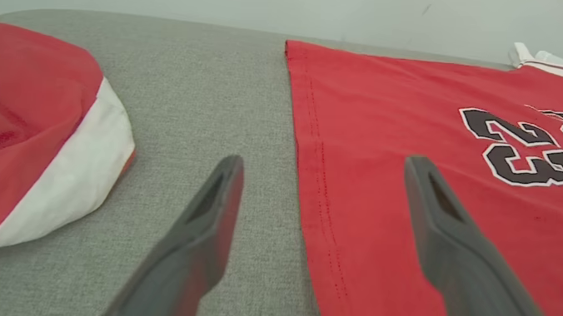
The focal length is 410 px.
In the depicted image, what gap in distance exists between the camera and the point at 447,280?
0.254 ft

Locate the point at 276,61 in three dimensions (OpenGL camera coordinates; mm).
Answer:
(-6, 88, -368)

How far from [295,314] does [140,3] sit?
527 mm

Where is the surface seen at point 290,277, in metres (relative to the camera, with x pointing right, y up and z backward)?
(0.004, -0.060, -0.210)

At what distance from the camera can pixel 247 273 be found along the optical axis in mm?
210

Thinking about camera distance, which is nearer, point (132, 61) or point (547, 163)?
point (547, 163)

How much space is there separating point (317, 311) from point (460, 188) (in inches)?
4.92

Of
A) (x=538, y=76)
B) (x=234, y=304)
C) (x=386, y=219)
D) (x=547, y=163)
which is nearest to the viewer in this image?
(x=234, y=304)

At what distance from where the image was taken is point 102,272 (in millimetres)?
206

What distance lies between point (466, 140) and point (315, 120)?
11.5 cm

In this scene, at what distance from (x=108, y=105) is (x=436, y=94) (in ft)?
0.844

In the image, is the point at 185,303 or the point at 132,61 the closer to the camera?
the point at 185,303

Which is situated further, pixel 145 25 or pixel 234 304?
pixel 145 25

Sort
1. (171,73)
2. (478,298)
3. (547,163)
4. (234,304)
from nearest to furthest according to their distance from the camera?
(478,298)
(234,304)
(547,163)
(171,73)

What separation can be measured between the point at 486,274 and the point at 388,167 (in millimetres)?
197

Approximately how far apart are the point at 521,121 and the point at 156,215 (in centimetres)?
29.3

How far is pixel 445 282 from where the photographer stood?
3.08 inches

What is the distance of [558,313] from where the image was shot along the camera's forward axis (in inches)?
8.06

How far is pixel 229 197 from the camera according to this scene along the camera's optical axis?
0.095m

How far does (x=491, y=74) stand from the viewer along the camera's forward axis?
1.276ft

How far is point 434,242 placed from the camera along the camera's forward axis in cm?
8.0

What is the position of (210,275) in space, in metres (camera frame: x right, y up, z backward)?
(-0.014, -0.024, -0.086)

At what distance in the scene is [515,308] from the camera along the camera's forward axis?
0.204ft
